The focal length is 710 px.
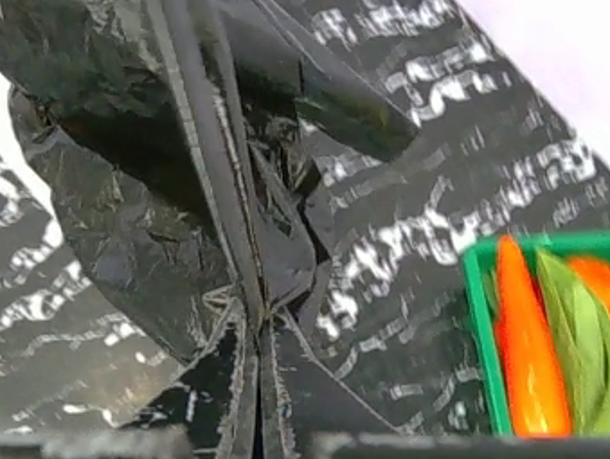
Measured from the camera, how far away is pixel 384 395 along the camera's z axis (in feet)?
2.07

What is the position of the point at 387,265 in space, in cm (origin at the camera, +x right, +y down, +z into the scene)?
(7.9, 3.5, 68.6)

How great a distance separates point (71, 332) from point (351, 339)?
0.26m

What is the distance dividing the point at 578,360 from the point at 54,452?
0.59 meters

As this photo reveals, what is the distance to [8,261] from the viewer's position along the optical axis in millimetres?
675

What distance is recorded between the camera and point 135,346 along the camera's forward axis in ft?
2.10

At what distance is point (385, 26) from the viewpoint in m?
0.82

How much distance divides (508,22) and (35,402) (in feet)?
2.03

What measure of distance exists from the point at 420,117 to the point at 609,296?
0.897 ft

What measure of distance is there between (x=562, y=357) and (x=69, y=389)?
16.66 inches

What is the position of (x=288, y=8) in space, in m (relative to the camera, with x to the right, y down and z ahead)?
(-0.020, -0.261, 0.831)

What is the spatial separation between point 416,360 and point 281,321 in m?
0.54

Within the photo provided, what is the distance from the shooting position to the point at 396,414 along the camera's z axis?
0.62 m

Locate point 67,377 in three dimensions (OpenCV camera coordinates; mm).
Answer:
(-215, 133, 627)

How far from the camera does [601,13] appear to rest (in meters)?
0.66

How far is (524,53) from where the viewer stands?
30.59 inches

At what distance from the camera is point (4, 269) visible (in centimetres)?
67.2

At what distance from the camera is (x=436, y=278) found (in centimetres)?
68.2
